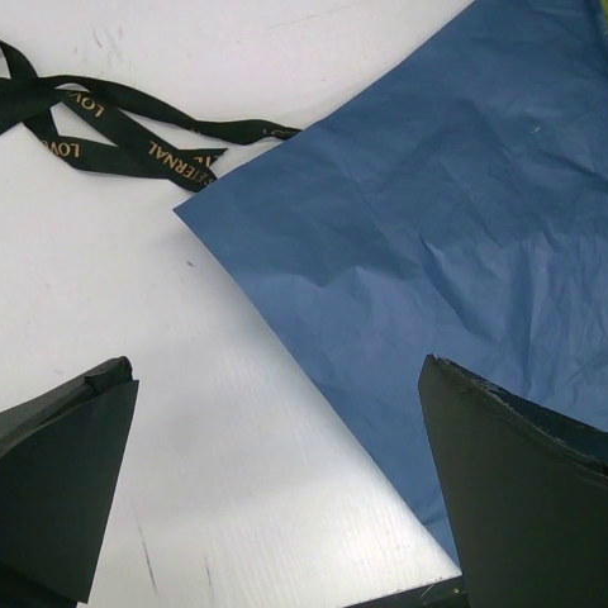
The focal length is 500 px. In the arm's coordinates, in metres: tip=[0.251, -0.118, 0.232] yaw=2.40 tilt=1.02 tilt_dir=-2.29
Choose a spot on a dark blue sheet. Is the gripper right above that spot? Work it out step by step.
Dark blue sheet: pixel (459, 218)
Spot straight below the gripper: (294, 374)
Gap right in the picture ≈ 0.122 m
Gap up in the picture ≈ 0.111 m
Picture right, in the arm's axes = (cos(yaw), sin(yaw)) = (cos(2.40), sin(2.40)) = (-0.737, 0.675)
Picture up, in the arm's axes = (-sin(yaw), cos(yaw)) = (-0.675, -0.737)
Move = gap right × picture right + gap up × picture up = 0.122 × (-0.737, 0.675) + 0.111 × (-0.675, -0.737) = (-0.165, 0.001) m
Target = tip + move = (0.251, -0.118) + (-0.165, 0.001) = (0.086, -0.117) m
Length of the move = √((-0.165)² + 0.001²) = 0.165 m
Lined up (within 0.02 m)? 0.165 ≥ 0.02, so no
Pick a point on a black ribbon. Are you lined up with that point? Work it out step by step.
Black ribbon: pixel (24, 95)
Spot straight below the gripper: (294, 374)
Gap right in the picture ≈ -0.216 m
Gap up in the picture ≈ 0.223 m
Picture right, in the arm's axes = (cos(yaw), sin(yaw)) = (cos(2.40), sin(2.40)) = (-0.737, 0.675)
Picture up, in the arm's axes = (-sin(yaw), cos(yaw)) = (-0.675, -0.737)
Move = gap right × picture right + gap up × picture up = -0.216 × (-0.737, 0.675) + 0.223 × (-0.675, -0.737) = (0.009, -0.310) m
Target = tip + move = (0.251, -0.118) + (0.009, -0.310) = (0.260, -0.428) m
Length of the move = √(0.009² + (-0.310)²) = 0.310 m
Lined up (within 0.02 m)? 0.310 ≥ 0.02, so no
